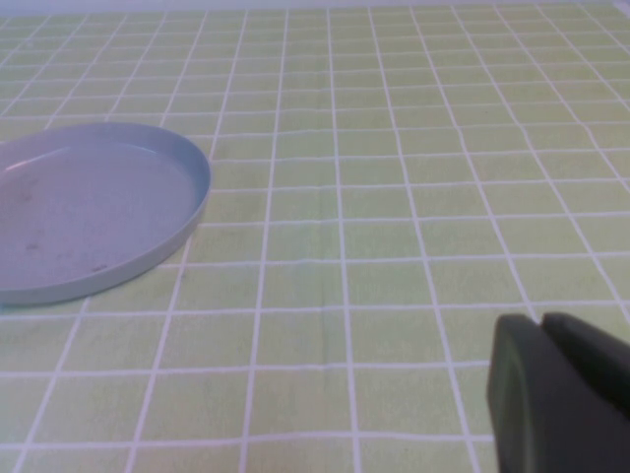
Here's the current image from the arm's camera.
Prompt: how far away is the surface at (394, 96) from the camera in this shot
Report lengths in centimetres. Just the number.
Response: 56.5

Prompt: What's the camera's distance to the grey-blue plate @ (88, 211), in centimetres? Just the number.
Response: 43.1

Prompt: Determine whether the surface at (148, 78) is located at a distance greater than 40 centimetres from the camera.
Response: Yes

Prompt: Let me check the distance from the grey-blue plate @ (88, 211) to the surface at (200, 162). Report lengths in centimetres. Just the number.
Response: 9.0

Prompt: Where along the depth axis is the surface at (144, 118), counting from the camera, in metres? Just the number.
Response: 0.545

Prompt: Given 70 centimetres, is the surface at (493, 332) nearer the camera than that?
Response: Yes

